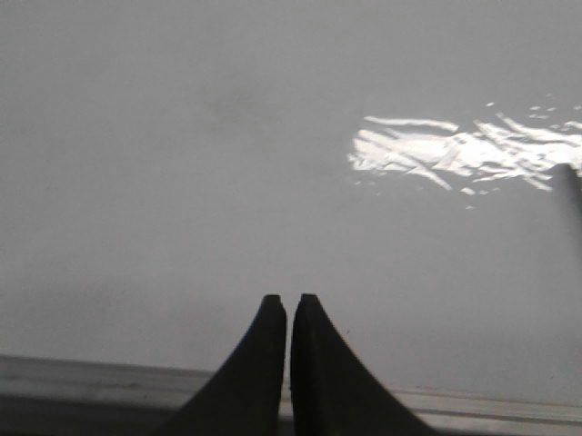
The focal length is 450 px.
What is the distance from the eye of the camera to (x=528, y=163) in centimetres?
24.9

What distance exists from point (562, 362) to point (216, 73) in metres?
0.233

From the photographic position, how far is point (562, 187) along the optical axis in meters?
0.245

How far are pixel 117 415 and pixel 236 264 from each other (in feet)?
0.287

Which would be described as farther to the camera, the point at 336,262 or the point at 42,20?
the point at 42,20

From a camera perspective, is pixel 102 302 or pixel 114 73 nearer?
pixel 102 302

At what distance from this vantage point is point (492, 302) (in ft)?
0.741

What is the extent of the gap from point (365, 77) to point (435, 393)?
0.170 m

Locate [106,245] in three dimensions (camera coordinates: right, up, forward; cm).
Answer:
(-9.5, -2.4, 23.1)

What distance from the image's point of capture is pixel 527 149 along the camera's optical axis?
25.2 cm

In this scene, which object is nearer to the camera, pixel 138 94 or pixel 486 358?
pixel 486 358

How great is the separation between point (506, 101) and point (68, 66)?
0.826ft

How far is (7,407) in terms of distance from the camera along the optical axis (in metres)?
0.210

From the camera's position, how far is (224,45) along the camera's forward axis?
0.264m

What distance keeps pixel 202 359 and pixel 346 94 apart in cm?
16.1

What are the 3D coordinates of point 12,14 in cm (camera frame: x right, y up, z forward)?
(-16.6, 11.0, 26.8)

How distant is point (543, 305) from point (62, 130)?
268 mm

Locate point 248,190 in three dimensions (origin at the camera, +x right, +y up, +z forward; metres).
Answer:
(-0.023, 0.005, 0.240)

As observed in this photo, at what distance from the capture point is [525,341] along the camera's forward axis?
0.718 feet

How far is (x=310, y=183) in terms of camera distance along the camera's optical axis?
24.1cm

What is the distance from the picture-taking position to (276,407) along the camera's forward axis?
0.223 ft
